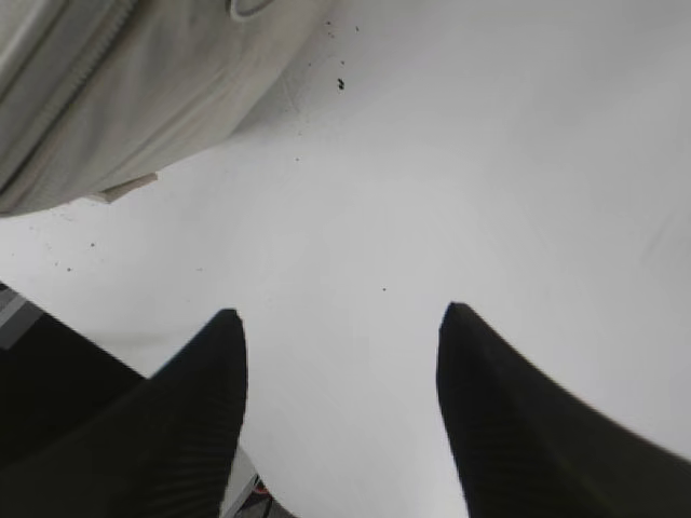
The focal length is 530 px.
### What's the camera depth reading for the surface at (120, 442)?
70 millimetres

### Is the surface at (319, 417) nearer to the point the photo was taken from than the surface at (493, 178)? Reply YES or NO.
NO

### Which is nearer to the camera, would you say: the surface at (639, 413) or the surface at (347, 461)?
the surface at (639, 413)

### How far apart, point to point, are the surface at (120, 442) and the surface at (319, 417)?
230 millimetres

### Could you tell me how far apart the surface at (639, 413) and the surface at (347, 461) really are?
149 millimetres

### Give me the range from the camera to the surface at (326, 340).
273 millimetres

### How far off is the surface at (236, 259) from whoever took this picture?
269 millimetres

### From the surface at (326, 340), how far is the surface at (493, 178)?
116 millimetres

